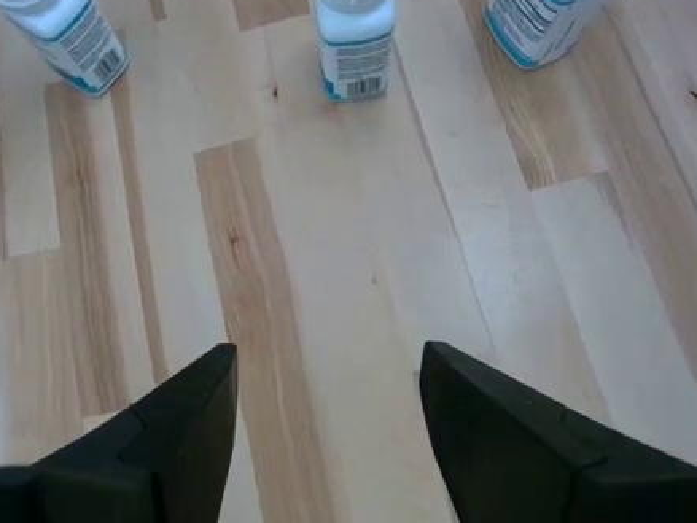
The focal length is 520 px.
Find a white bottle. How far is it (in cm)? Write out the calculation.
Position in the image: (360, 67)
Edge pixels: (320, 45), (392, 45)
Size in the image = 392 − 320 = 72 px
Actual size ≈ 3.6 cm
Distance = focal length × actual size / size in the image = 520 × 3.6 / 72 = 26.0 cm
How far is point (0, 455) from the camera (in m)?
0.278
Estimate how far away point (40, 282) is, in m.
0.299
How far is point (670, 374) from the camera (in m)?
0.248
